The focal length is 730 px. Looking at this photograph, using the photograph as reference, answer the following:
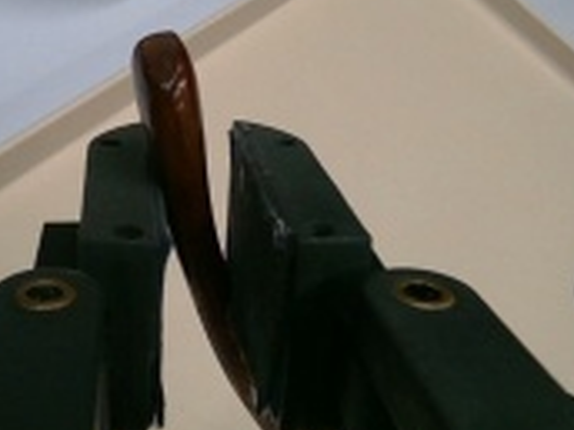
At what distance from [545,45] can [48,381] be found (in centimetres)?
37.4

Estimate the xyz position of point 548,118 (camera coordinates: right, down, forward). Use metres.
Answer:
(0.121, -0.047, 0.372)

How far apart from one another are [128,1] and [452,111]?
15.1 cm

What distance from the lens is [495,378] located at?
6.9 cm

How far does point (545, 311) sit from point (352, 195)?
0.291 feet

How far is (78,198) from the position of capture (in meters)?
0.222

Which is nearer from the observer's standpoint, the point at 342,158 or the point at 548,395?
the point at 548,395

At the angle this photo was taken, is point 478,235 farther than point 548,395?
Yes

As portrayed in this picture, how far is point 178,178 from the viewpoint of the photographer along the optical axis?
0.093 metres

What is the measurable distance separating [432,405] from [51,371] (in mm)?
33

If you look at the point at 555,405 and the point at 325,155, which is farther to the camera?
the point at 325,155

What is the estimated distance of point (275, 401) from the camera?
0.297 feet

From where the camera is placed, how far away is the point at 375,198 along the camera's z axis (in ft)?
0.946

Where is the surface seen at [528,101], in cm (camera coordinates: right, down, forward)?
(11.2, -5.5, 37.1)

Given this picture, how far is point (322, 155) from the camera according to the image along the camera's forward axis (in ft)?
0.936

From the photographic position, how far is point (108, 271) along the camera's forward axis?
80 millimetres

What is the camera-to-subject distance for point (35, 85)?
23.7 centimetres

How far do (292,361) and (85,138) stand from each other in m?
0.169

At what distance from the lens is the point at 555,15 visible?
432 millimetres

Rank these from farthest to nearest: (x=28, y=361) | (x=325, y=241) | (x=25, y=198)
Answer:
1. (x=25, y=198)
2. (x=325, y=241)
3. (x=28, y=361)

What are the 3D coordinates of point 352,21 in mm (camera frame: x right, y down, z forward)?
(28, -88, 337)

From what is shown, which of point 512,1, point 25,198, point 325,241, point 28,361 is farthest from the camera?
point 512,1

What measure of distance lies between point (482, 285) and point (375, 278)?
0.221 meters
